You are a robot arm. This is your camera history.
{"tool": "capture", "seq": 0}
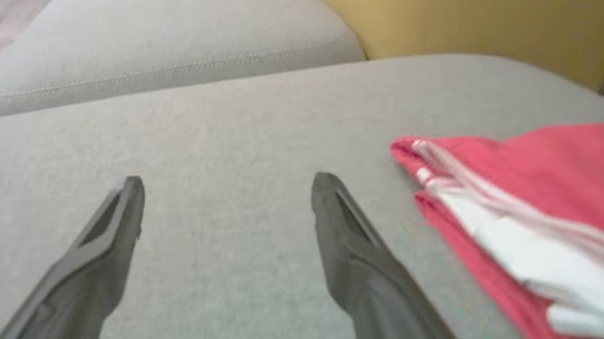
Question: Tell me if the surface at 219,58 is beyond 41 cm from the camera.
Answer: yep

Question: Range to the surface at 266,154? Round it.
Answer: 27 cm

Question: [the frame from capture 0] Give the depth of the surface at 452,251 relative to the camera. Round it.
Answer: 21 cm

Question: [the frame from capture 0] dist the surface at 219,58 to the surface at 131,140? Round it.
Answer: 27 cm

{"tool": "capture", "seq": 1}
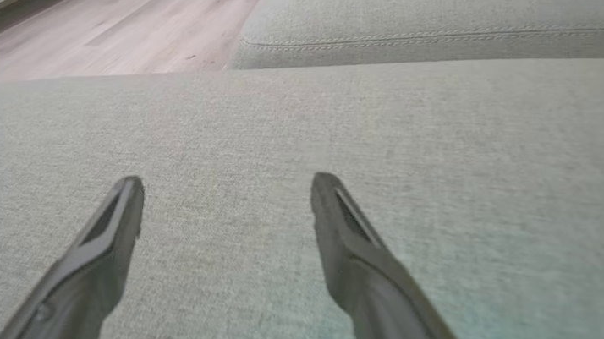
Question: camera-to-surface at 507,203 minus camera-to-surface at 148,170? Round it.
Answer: -3 cm

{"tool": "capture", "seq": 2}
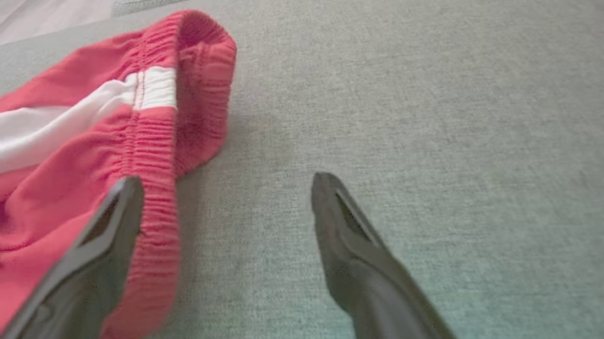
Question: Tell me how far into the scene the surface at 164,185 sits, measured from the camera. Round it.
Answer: 13 cm

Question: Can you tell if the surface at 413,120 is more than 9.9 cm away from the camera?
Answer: yep

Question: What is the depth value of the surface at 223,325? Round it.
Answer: 13 cm

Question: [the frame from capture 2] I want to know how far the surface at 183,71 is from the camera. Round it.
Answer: 16 cm

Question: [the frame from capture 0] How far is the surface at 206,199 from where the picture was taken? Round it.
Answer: 24 cm

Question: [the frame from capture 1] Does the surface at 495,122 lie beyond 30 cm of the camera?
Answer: nope

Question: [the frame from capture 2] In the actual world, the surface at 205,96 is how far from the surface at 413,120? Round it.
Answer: 9 cm

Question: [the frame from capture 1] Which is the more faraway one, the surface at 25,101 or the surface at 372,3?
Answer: the surface at 372,3

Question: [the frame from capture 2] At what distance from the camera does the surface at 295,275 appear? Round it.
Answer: 14 cm

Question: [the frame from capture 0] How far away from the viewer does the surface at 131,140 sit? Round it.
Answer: 29 cm

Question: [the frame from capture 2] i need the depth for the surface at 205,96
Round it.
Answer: 17 cm

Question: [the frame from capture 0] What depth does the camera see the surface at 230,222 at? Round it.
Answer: 22 cm

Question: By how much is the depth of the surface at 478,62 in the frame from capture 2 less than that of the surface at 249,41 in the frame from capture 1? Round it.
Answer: 26 cm

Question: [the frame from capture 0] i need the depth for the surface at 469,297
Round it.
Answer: 19 cm

